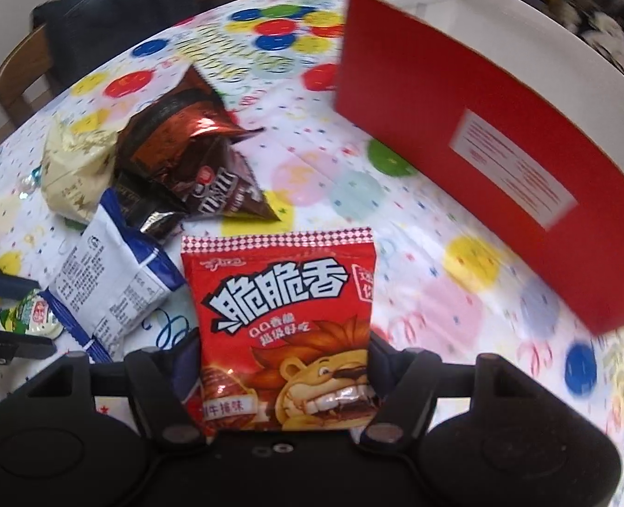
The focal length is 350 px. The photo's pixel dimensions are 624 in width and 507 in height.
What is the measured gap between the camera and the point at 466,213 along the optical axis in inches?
8.88

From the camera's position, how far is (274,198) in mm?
219

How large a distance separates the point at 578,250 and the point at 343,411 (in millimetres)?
172

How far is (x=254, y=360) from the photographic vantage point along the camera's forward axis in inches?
4.65

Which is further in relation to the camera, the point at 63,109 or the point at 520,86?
the point at 63,109

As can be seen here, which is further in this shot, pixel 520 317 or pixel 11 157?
pixel 11 157

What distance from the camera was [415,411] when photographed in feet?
0.216

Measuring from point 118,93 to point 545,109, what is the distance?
1.115 ft

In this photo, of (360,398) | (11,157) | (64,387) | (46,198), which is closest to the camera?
(64,387)

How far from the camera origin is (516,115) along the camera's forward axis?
0.148 meters

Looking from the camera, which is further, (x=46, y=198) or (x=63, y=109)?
(x=63, y=109)

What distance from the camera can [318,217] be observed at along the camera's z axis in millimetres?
214

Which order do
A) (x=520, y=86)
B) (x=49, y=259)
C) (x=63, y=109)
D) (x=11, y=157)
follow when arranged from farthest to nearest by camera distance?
(x=63, y=109)
(x=11, y=157)
(x=49, y=259)
(x=520, y=86)

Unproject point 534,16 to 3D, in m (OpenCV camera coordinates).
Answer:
(0.230, -0.235, 0.230)

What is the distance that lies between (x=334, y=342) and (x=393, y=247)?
10.2cm

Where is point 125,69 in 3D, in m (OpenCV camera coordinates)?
(-0.193, -0.195, 0.288)

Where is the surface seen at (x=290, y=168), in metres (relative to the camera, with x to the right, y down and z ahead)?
(-0.014, -0.058, 0.231)

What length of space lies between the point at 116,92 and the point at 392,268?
11.54 inches

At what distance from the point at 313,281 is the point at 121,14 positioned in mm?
553

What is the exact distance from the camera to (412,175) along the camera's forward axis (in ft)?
0.777

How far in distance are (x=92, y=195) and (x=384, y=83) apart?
0.642 feet

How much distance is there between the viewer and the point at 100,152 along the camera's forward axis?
159mm

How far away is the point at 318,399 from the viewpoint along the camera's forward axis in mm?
111
